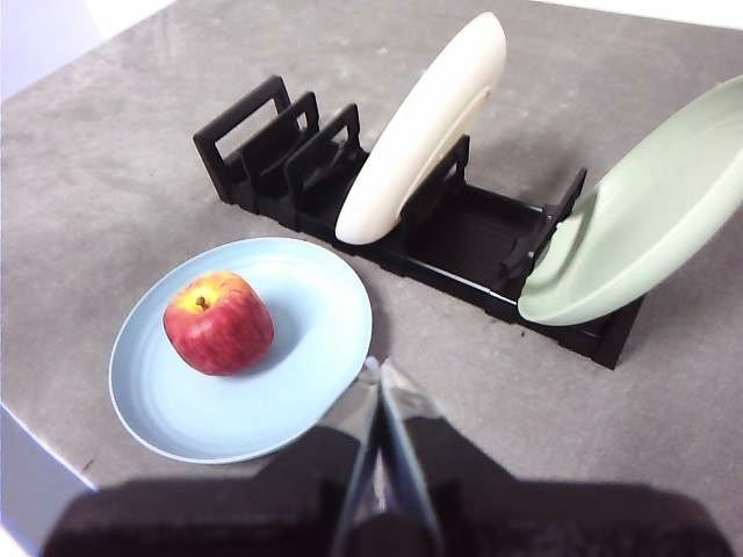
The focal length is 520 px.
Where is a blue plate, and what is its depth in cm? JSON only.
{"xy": [192, 417], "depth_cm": 37.8}
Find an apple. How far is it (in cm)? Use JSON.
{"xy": [217, 324], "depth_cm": 34.8}
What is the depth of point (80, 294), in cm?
47.5
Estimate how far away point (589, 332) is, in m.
0.37
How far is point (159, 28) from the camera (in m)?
0.81
